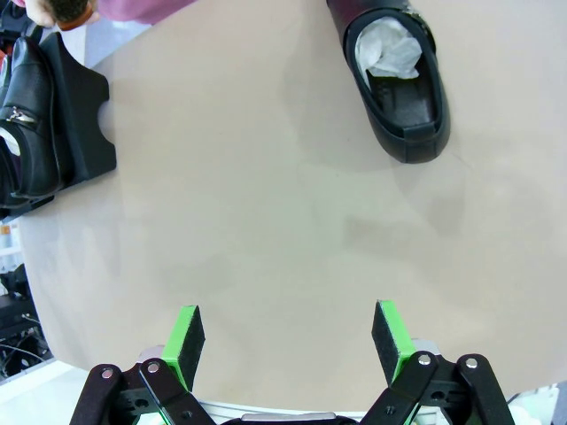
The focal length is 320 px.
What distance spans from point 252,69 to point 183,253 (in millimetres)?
258

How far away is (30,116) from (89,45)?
1.968 m

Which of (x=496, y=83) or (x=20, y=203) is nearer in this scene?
(x=496, y=83)

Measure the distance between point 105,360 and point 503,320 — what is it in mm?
678

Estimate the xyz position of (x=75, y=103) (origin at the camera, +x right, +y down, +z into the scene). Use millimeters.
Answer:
(-308, -172, 385)

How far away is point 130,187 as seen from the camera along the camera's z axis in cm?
45.0

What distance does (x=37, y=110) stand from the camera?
0.343 metres

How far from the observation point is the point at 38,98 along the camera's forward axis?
0.342 m

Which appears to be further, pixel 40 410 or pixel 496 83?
pixel 40 410

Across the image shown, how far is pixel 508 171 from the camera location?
10.75 inches

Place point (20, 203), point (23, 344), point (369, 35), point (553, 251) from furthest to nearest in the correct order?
1. point (23, 344)
2. point (20, 203)
3. point (553, 251)
4. point (369, 35)

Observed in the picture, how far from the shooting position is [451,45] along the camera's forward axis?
277 mm

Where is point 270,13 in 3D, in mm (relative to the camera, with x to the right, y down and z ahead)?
(-16, -255, 343)

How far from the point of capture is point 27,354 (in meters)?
2.167

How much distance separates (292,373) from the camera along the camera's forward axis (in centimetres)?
38.7

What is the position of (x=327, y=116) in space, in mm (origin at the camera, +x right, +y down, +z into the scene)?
(47, -112, 336)

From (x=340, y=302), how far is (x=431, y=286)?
0.342 feet

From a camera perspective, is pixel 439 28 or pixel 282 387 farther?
pixel 282 387

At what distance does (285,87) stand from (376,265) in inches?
8.82

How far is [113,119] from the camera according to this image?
0.452m

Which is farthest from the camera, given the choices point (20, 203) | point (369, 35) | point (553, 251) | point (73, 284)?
point (73, 284)

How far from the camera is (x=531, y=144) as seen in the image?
0.852 feet

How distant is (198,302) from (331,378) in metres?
0.207
